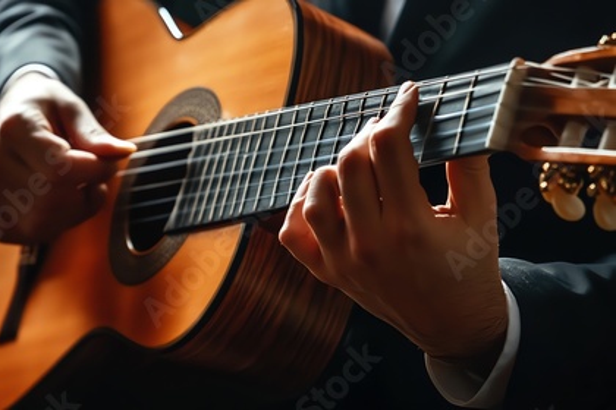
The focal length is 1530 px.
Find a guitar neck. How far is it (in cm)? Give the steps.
Location: (319, 138)
Edge pixels: (181, 191), (506, 88)
Apparent span = sqrt((506 - 181)^2 + (191 - 88)^2) = 341 px
Real span: about 38.0 cm
Depth = focal length * real span / apparent span = 1530 * 38.0 / 341 = 170.5 cm
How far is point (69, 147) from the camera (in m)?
2.04
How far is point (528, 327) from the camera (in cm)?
158.8
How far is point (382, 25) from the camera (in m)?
2.10
